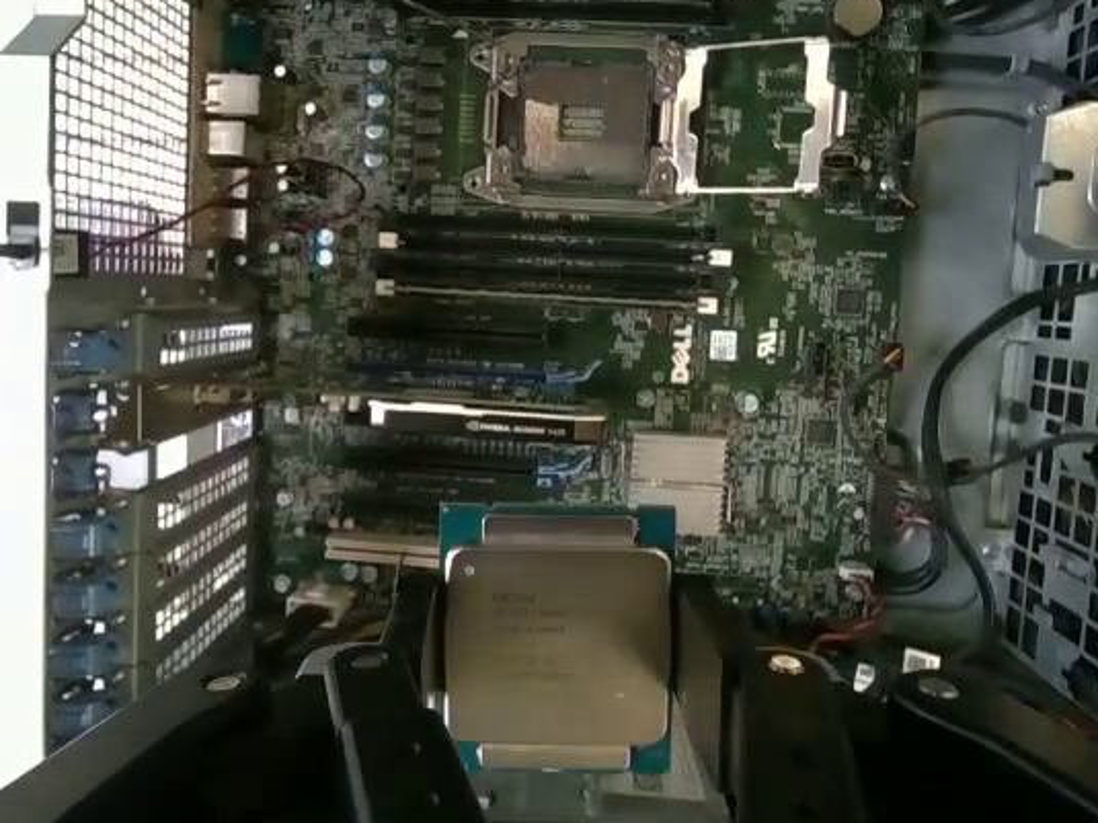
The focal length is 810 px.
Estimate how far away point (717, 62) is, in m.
0.353
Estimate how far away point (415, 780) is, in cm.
8.4
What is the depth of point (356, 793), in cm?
8.2
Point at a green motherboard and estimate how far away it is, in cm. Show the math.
Location: (596, 265)
Opposite edges: (267, 245), (899, 269)
Size in the image = √((899 - 267)² + (269 - 245)²) = 632 px
True size ≈ 28.0 cm
Distance from the camera = focal length × true size / size in the image = 810 × 28.0 / 632 = 35.9 cm
